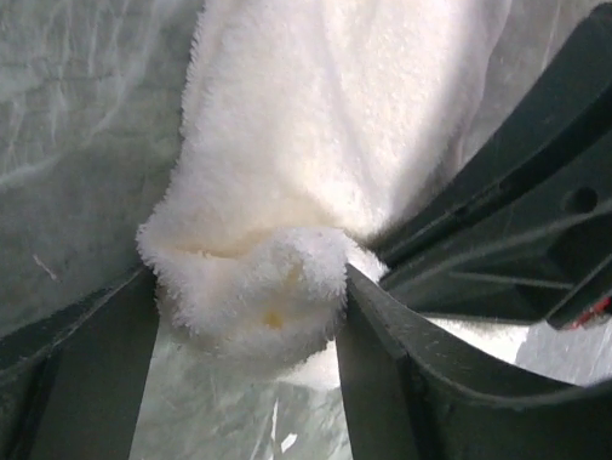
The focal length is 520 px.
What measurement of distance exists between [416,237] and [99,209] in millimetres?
103

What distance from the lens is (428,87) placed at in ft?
0.648

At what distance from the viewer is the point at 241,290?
13.6 centimetres

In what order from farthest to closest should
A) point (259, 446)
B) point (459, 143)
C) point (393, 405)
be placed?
point (459, 143) > point (259, 446) > point (393, 405)

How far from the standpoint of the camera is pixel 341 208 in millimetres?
168

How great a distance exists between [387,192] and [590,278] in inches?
3.03

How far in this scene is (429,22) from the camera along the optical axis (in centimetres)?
19.2

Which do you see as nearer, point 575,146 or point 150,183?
point 150,183

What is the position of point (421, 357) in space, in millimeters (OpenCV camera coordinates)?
(17, 20, 83)

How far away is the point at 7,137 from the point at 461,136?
0.173m

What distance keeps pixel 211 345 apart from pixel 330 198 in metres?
0.057

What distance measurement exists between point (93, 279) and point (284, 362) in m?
0.056

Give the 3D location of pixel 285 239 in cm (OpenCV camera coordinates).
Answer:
(-0.6, 0.3, 14.0)

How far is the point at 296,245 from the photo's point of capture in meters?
0.137

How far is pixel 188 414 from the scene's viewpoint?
0.563 feet

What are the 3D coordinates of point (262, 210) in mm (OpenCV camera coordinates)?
(-13, -6, 151)

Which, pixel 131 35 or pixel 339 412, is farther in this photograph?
pixel 339 412

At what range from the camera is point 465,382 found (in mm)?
70

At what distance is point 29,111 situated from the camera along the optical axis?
117mm

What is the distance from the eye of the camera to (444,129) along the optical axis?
0.687ft

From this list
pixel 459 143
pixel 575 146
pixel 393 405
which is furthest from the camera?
pixel 459 143

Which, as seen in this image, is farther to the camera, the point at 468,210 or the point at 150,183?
the point at 468,210

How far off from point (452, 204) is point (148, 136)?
0.102 meters
